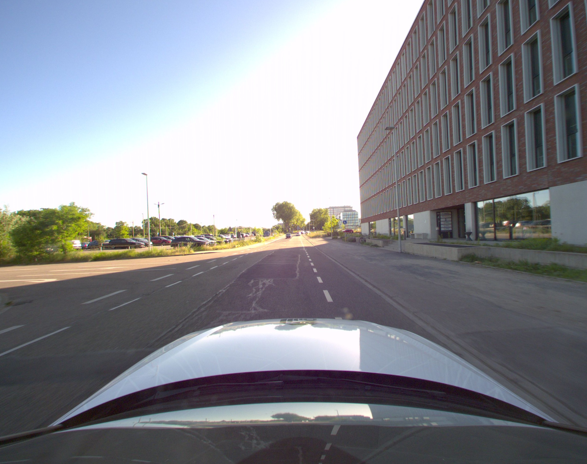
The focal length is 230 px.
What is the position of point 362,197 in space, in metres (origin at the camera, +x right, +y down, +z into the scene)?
(14.05, -6.94, 46.18)

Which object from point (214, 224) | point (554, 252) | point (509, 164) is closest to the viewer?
point (554, 252)

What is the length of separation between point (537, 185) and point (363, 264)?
9145 millimetres

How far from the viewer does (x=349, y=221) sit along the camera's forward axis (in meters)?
33.8

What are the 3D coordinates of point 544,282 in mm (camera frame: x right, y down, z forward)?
(6914, 1357, 6160)

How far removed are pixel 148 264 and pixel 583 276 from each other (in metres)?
20.1

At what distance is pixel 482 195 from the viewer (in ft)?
46.8

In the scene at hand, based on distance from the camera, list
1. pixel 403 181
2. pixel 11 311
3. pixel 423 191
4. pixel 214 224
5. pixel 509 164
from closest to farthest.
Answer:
pixel 11 311 < pixel 509 164 < pixel 423 191 < pixel 403 181 < pixel 214 224

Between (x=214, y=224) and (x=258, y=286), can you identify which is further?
(x=214, y=224)

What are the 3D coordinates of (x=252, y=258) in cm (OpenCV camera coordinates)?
(-276, 176, 1525)

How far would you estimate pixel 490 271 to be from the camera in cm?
790

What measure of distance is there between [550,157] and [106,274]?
73.5 ft

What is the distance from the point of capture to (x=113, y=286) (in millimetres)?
8594

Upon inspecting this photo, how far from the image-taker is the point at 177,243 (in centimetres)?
2597

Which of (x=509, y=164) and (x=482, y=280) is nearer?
(x=482, y=280)

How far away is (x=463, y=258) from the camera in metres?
10.1

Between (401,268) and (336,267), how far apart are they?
9.11ft

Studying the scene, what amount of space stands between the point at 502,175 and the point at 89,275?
23.3 m

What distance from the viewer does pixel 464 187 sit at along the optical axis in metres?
15.7

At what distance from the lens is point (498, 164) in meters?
13.0

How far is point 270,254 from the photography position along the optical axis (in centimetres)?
1740

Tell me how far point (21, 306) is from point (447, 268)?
1390 centimetres

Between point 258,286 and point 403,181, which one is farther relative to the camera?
point 403,181
